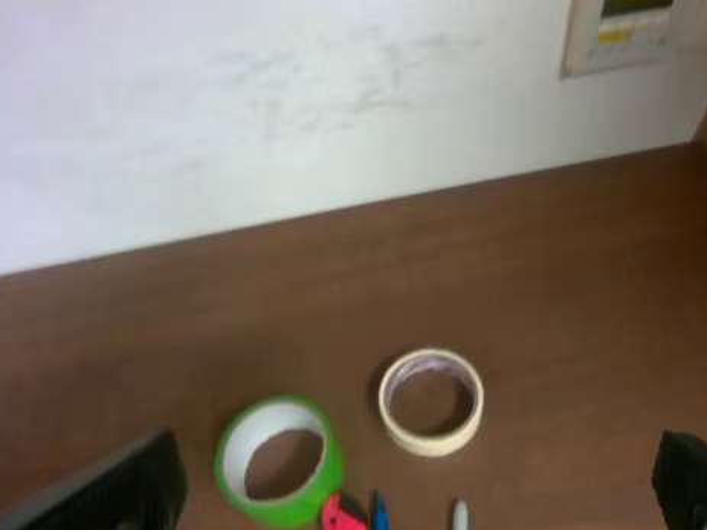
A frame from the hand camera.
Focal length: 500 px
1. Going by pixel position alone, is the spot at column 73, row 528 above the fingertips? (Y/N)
N.
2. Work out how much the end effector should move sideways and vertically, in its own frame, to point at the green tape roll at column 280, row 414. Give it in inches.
The gripper should go 4.8 in to the left and 8.2 in down.
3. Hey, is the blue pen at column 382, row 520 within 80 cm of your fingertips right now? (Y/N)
Y
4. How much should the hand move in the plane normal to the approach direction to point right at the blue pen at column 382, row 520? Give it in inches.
The sideways and vertical offset from the gripper's axis to the blue pen at column 382, row 520 is 1.3 in to the left and 10.3 in down.
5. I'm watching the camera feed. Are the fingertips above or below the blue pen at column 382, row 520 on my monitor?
The fingertips appear above the blue pen at column 382, row 520 in the picture.
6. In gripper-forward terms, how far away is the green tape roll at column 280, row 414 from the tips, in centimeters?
25.6 cm ahead.
